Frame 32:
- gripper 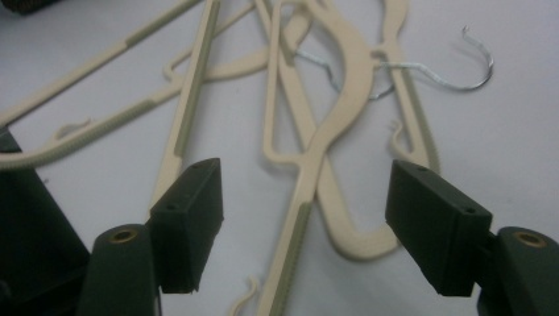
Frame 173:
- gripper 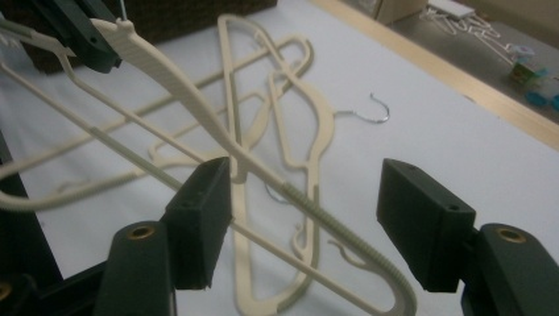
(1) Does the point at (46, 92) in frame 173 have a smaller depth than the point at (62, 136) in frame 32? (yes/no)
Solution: no
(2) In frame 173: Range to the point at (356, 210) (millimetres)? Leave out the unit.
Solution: 281
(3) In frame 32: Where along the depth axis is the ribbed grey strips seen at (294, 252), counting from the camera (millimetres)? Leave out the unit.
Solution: 146
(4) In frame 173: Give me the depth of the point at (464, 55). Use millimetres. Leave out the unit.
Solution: 1752
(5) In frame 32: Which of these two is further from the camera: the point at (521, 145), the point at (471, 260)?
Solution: point at (521, 145)
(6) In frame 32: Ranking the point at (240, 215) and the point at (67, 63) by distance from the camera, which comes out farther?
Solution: point at (67, 63)
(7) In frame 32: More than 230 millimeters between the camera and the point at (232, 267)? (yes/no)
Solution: no
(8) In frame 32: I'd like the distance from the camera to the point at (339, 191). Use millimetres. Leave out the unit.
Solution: 162
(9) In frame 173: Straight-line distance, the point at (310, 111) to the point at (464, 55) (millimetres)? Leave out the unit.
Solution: 1867
